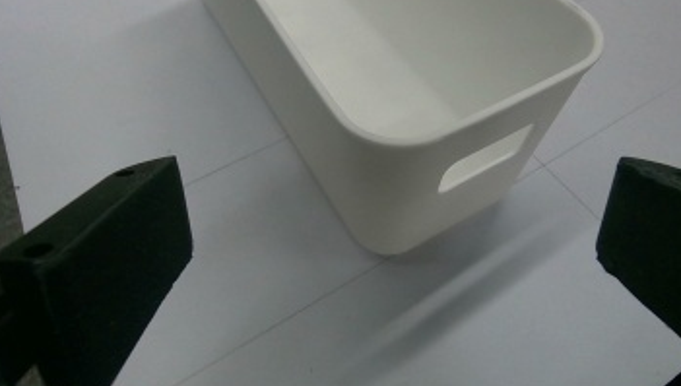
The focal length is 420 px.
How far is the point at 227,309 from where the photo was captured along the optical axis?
0.19 m

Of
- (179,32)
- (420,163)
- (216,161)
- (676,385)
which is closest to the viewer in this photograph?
(420,163)

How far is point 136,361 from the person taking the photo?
185mm

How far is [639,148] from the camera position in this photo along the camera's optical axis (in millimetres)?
223

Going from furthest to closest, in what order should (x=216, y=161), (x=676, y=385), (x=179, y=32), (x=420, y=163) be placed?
(x=179, y=32) → (x=216, y=161) → (x=676, y=385) → (x=420, y=163)

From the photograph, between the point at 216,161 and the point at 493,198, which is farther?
the point at 216,161

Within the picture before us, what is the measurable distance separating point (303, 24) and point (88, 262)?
0.26 m

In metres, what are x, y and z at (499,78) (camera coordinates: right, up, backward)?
(0.074, 0.053, -0.191)

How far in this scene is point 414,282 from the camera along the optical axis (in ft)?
0.63

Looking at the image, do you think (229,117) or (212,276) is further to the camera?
(229,117)

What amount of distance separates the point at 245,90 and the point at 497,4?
0.16 metres

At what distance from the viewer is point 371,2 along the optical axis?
0.903ft

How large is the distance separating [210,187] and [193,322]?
7.3 cm

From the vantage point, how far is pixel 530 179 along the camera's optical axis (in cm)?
21.8

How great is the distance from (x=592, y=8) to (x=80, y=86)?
34.8cm

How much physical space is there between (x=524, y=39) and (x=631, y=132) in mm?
113

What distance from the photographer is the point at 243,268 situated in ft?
0.67

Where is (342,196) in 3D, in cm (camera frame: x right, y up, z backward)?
(0.1, -0.2, -17.9)

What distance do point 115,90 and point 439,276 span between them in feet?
0.75

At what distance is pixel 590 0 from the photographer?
0.29 meters

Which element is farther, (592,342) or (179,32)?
(179,32)

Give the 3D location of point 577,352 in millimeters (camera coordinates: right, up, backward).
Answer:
(101, -68, -171)

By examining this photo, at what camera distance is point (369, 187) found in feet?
0.46
